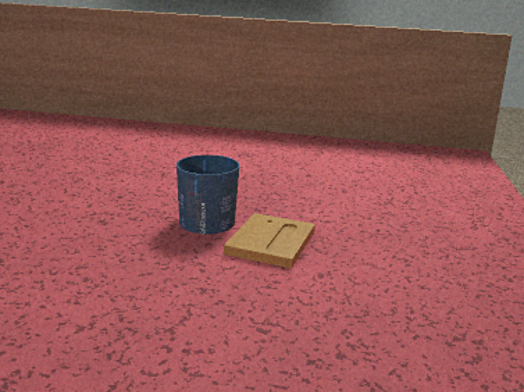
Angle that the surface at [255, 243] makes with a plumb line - 89 degrees
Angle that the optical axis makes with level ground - 22 degrees
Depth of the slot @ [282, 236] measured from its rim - 0.004 m
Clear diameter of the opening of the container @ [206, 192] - 0.079 m
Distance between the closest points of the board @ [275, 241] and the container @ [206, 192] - 0.019 m
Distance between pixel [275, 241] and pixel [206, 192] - 0.107 m
